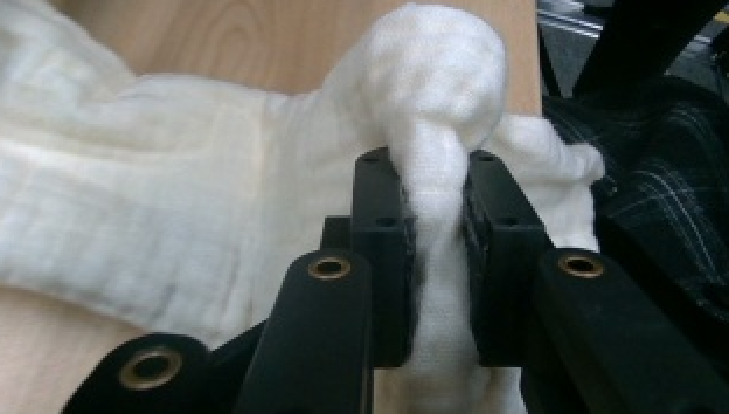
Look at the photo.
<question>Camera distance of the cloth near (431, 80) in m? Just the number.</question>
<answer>0.105</answer>
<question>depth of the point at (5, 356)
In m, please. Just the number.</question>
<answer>0.130</answer>
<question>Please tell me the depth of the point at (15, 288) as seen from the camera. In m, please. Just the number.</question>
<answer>0.137</answer>
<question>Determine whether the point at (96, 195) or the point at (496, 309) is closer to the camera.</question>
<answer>point at (496, 309)</answer>
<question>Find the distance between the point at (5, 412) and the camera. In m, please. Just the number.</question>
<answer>0.126</answer>
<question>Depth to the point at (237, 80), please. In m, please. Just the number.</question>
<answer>0.173</answer>
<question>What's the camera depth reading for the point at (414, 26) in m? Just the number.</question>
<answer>0.109</answer>
